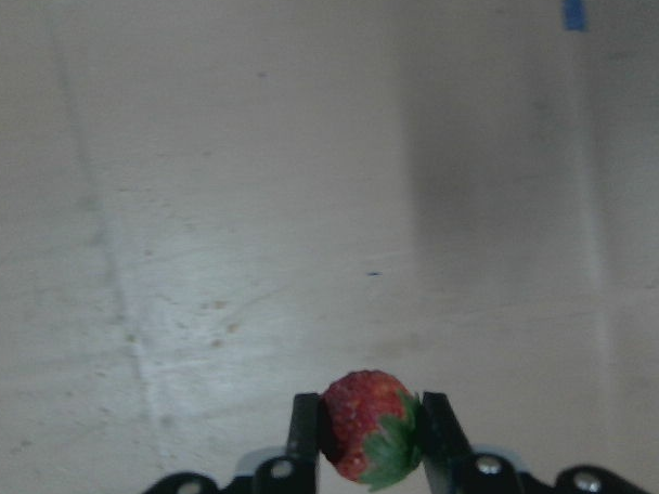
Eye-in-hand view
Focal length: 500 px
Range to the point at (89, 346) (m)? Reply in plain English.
From the viewpoint of this photo, the point at (89, 346) is 0.271 meters away.
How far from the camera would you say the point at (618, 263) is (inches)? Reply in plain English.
Measured from the camera, the point at (618, 263) is 10.0 inches away.
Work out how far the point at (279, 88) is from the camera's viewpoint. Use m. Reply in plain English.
The depth of the point at (279, 88) is 0.246 meters.
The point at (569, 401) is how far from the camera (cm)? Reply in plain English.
Seen from the camera, the point at (569, 401) lies at a depth of 26.6 centimeters.
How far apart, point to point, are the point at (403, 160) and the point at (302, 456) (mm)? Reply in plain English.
From the point at (403, 160) to the point at (302, 456) it is 167 millimeters.
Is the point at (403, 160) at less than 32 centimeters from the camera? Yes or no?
yes
